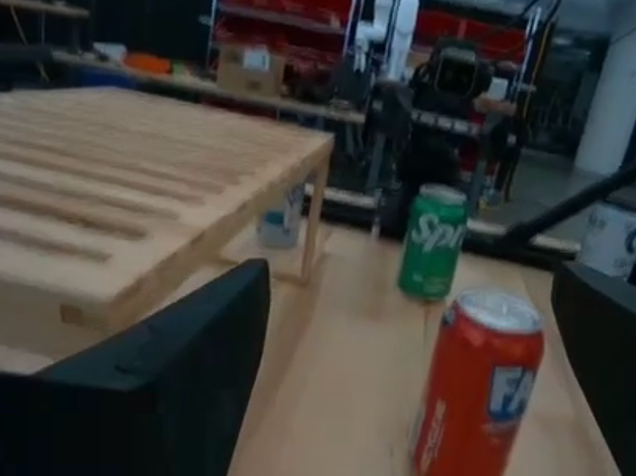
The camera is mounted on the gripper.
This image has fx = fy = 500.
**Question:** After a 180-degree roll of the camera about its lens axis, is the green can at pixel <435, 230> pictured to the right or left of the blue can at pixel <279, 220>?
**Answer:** left

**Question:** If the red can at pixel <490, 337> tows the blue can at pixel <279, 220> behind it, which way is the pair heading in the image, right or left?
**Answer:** right

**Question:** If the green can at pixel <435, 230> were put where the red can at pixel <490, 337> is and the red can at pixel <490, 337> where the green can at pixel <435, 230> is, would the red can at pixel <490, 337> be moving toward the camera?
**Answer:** no

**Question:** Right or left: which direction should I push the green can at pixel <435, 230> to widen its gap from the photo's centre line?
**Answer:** right

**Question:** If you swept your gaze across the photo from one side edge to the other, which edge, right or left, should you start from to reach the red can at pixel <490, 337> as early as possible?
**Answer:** right

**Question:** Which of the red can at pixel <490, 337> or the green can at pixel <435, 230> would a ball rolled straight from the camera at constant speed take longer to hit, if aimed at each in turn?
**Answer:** the green can

